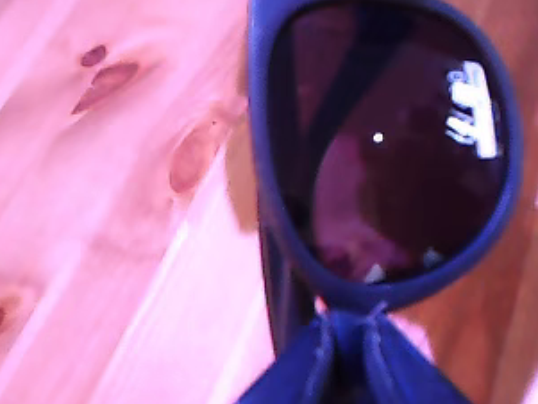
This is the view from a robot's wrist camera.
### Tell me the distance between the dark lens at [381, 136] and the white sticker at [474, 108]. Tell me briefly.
1.8 cm

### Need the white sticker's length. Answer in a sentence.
It comes to about 1.5 cm.

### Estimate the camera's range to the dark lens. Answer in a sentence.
It's roughly 13.8 cm from the lens.

